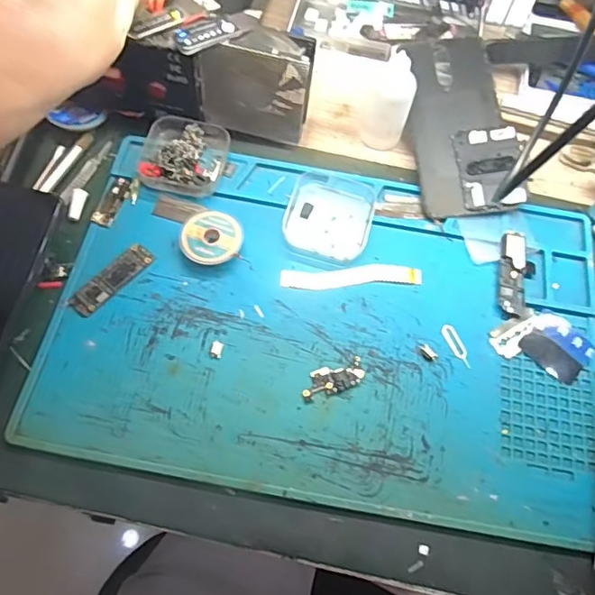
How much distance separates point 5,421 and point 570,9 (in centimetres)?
58.5

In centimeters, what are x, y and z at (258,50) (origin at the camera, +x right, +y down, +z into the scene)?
(-2.7, -17.1, 36.8)

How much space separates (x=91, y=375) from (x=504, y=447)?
274 millimetres

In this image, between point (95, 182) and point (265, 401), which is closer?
point (265, 401)

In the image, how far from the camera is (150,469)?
1.060 feet

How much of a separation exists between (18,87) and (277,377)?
22.0 centimetres

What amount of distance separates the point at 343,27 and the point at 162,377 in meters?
0.364

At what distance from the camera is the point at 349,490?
325 mm

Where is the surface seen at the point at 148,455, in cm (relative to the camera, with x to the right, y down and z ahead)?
(-9.2, 9.8, 32.7)

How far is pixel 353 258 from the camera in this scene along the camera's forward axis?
393mm

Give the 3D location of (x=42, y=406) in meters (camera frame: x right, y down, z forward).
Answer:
(-0.163, 0.069, 0.339)

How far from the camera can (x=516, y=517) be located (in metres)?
0.327

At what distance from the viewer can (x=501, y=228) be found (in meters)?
0.410

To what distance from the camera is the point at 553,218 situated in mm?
419

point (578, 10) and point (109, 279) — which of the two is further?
point (578, 10)

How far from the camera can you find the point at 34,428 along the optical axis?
332 millimetres

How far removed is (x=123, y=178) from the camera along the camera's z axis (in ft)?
1.355

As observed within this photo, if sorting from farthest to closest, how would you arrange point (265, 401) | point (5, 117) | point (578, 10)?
1. point (578, 10)
2. point (265, 401)
3. point (5, 117)

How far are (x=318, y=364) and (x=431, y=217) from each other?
15.1 cm

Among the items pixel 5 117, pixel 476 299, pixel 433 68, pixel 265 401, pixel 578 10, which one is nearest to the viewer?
pixel 5 117

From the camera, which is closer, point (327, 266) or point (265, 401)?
point (265, 401)

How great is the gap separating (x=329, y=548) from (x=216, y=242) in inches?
8.47

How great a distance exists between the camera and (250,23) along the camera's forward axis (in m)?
0.373
